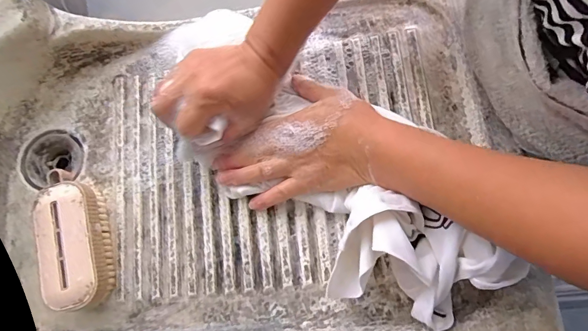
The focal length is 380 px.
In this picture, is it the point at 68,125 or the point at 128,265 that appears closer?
the point at 128,265

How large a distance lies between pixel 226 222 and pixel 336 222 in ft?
0.36

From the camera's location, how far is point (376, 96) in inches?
15.10

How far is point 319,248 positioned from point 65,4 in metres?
0.49

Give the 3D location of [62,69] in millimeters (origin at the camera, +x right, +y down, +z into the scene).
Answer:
(-270, -112, 445)

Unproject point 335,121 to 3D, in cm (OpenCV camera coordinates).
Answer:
(3.6, -3.9, 33.5)

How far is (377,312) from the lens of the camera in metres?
0.34

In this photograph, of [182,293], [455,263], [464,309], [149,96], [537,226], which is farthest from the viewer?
[149,96]

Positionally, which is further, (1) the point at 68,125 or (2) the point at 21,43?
(1) the point at 68,125

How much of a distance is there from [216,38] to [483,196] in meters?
0.30

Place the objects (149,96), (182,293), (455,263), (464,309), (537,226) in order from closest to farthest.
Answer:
(537,226) → (455,263) → (464,309) → (182,293) → (149,96)

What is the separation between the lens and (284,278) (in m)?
0.36

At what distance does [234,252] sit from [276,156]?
0.348 ft

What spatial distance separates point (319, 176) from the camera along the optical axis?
1.110ft

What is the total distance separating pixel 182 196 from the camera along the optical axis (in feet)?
1.30

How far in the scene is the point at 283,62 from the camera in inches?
13.61

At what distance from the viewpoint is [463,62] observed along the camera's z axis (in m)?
0.37

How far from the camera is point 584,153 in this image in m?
0.28

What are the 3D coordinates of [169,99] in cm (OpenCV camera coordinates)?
(-10.8, -5.8, 33.3)

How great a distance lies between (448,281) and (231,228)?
0.20 meters

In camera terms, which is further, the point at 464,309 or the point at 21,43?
the point at 21,43

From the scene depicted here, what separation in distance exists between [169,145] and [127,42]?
137 mm

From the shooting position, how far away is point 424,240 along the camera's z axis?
32.2 cm
